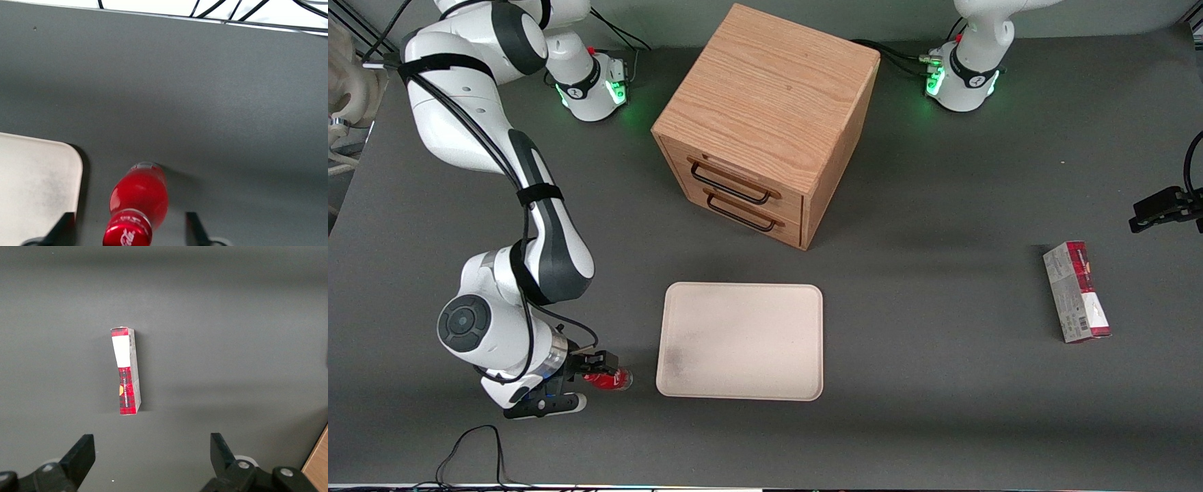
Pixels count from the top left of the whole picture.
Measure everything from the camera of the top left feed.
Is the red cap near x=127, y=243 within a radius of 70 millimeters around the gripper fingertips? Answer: Yes
